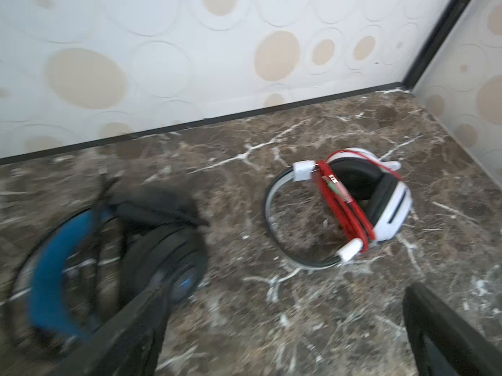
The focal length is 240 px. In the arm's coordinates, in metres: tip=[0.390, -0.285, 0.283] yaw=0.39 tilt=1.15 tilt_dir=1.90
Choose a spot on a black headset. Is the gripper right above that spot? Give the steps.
Black headset: pixel (160, 251)
Going straight down, the gripper lands at: (253, 347)
Gap right in the picture ≈ -0.109 m
Gap up in the picture ≈ 0.073 m
Picture right, in the arm's axes = (cos(yaw), sin(yaw)) = (cos(0.39), sin(0.39)) = (0.925, 0.380)
Picture up, in the arm's axes = (-sin(yaw), cos(yaw)) = (-0.380, 0.925)
Move = gap right · picture right + gap up · picture up = -0.109 · (0.925, 0.380) + 0.073 · (-0.380, 0.925) = (-0.129, 0.026) m
Target = tip + move = (0.390, -0.285) + (-0.129, 0.026) = (0.261, -0.259) m
Distance to move = √((-0.129)² + 0.026²) = 0.132 m
Lined up (within 0.02 m)? 0.132 ≥ 0.02, so no
